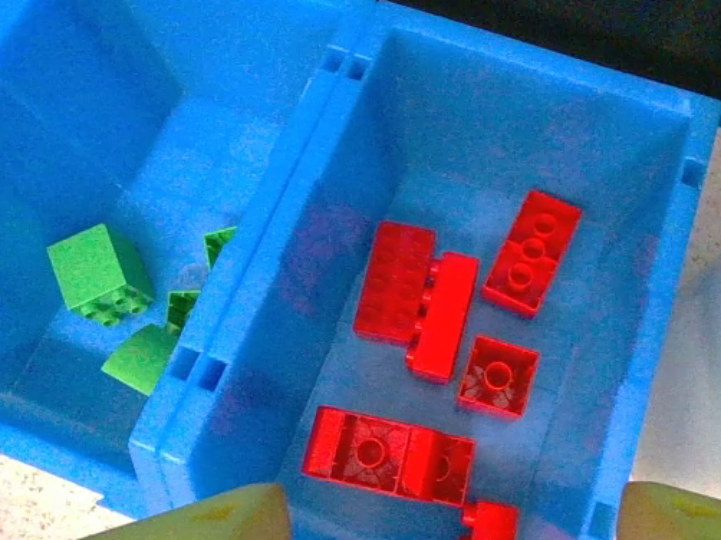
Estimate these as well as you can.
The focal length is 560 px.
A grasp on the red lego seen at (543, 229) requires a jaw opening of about 1.2 in.
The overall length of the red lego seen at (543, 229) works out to 2.6 in.
